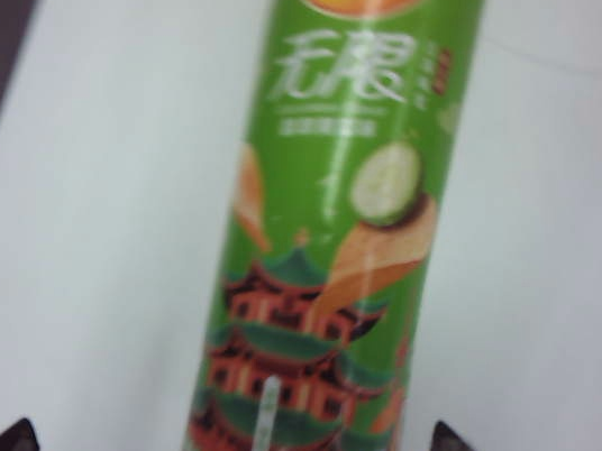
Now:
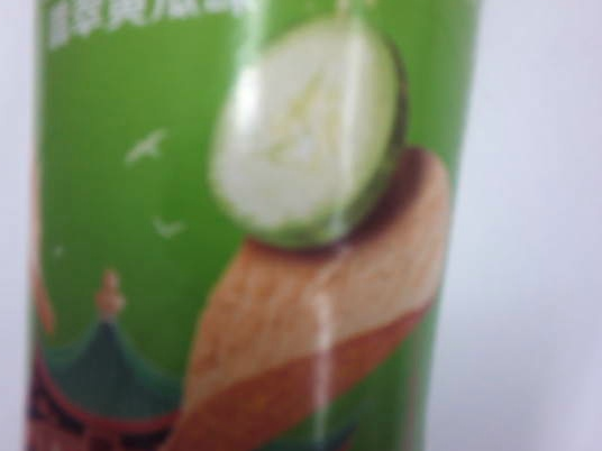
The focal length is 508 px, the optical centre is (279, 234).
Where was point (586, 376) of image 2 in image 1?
[493, 316]
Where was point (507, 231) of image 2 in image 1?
[451, 225]
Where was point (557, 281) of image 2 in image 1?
[479, 257]
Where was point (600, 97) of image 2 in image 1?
[510, 152]
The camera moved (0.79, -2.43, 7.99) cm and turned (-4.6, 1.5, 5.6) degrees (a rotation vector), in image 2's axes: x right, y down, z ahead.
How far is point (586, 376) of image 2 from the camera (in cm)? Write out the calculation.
Match in image 1: (493, 316)
Lens distortion: small
With the camera's turn undone = (493, 316) rotated by (4.6, -1.5, -5.6) degrees = (481, 254)
Shift in y = 254 - 376 = -122 px
Pixels from centre = 254 - 234 = 20 px
Depth = (focal length · move down - pixels from centre · move ahead) / shift = (508 · (-2.43) - 20 · 7.99) / (-122) = (-1234.44 - 159.8) / (-122) = -1394.24 / (-122) = 11.4 cm
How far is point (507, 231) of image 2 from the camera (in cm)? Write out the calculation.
Match in image 1: (451, 225)
Lens distortion: small
With the camera's turn undone = (451, 225) rotated by (4.6, -1.5, -5.6) degrees = (434, 168)
Shift in x = 434 - 507 = -73 px
Pixels from centre = 434 - 279 = 155 px
Depth = (focal length · move right - pixels from centre · move ahead) / shift = (508 · 0.79 - 155 · 7.99) / (-73) = (401.32 - 1238.45) / (-73) = -837.13 / (-73) = 11.5 cm
